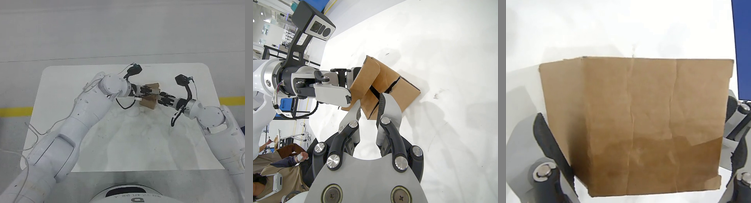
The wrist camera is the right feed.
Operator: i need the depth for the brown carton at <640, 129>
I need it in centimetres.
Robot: Approximately 9.9 centimetres
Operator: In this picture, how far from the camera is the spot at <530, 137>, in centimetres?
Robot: Approximately 8.8 centimetres
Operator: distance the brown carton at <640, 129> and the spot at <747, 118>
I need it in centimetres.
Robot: Approximately 11.3 centimetres
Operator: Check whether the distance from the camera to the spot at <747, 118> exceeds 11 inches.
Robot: No
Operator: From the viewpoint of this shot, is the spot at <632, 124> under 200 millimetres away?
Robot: Yes
